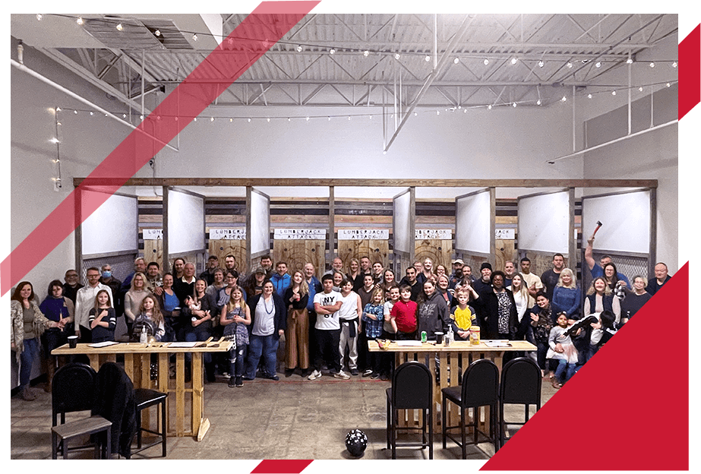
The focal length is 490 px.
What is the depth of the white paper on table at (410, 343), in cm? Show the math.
Opposite edges: (396, 343), (422, 343)
Actual span ≈ 26.8 cm
Span in pixels = 422 - 396 = 26 px
Distance = focal length × actual span / span in pixels = 490 × 26.8 / 26 = 505.1 cm
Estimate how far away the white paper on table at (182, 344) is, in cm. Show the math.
Opposite edges: (168, 344), (196, 344)
Actual span ≈ 28.7 cm
Span in pixels = 196 - 168 = 28 px
Distance = focal length × actual span / span in pixels = 490 × 28.7 / 28 = 502.2 cm
